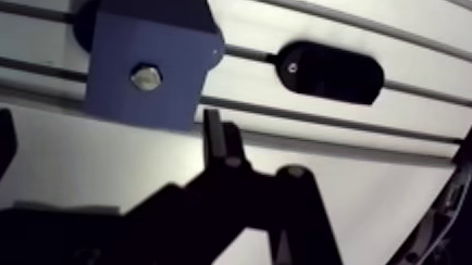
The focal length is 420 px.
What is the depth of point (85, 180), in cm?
38.0
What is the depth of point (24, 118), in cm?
34.4
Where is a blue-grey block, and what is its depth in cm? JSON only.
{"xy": [156, 30], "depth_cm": 25.0}
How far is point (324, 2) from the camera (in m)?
0.317
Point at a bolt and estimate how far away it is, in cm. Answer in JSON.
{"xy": [145, 78], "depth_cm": 26.2}
